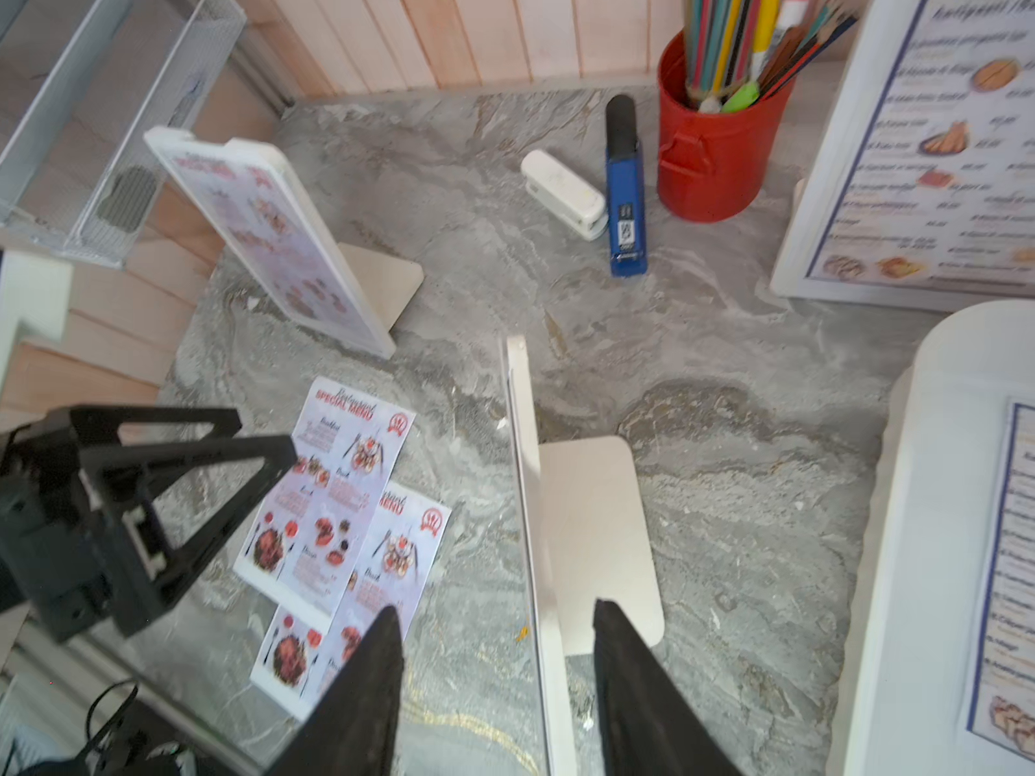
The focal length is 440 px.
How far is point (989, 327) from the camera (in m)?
0.268
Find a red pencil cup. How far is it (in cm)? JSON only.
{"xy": [711, 147], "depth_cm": 33.0}
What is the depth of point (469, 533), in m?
0.393
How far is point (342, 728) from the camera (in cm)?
6.3
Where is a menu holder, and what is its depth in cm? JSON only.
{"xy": [339, 287], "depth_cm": 39.0}
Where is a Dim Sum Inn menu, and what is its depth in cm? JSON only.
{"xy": [309, 531], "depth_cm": 44.6}
